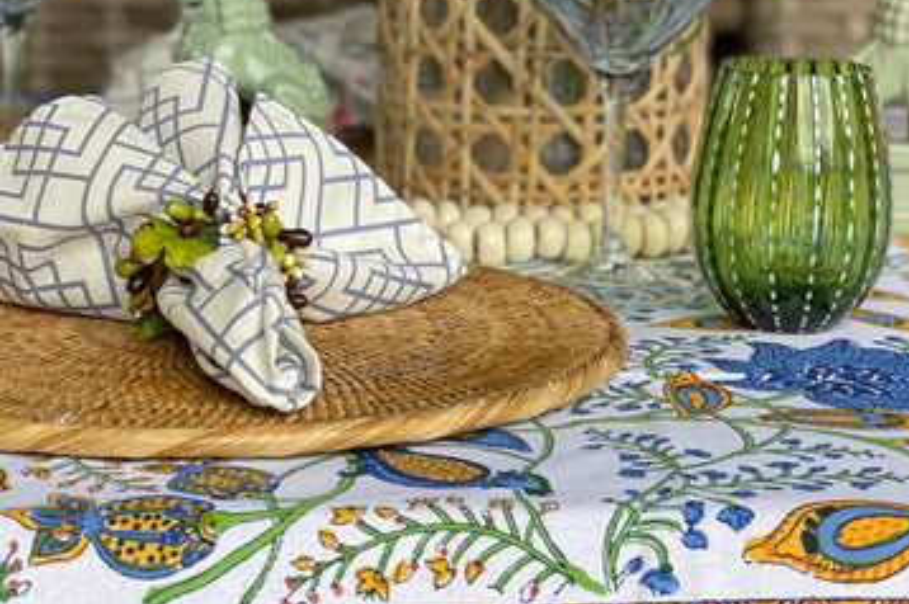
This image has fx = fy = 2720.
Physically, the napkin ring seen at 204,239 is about eight centimetres in length.
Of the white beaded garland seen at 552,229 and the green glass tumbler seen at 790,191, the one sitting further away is the white beaded garland.
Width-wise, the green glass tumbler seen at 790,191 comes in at eight centimetres.
